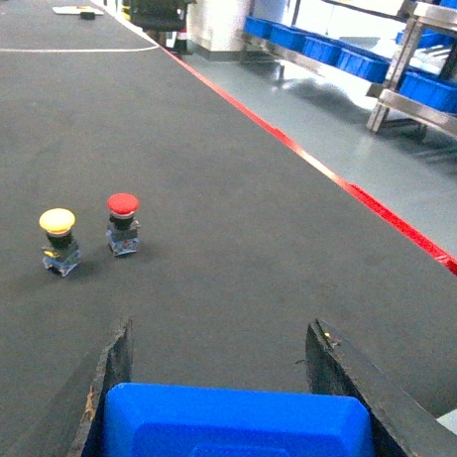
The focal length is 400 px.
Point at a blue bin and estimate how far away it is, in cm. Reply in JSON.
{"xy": [163, 430], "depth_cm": 6.3}
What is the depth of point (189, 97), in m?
1.072
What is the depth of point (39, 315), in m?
0.449
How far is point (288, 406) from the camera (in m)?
0.069
